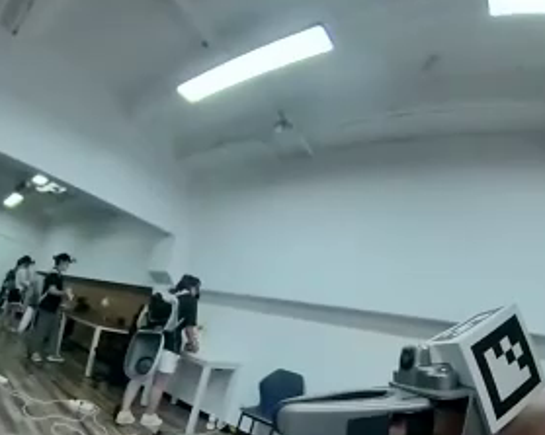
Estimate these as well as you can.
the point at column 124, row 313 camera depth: 12.2 ft
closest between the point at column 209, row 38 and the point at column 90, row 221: the point at column 209, row 38
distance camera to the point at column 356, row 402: 0.6 ft
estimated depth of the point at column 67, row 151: 8.4 ft
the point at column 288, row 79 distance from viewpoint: 9.0 ft
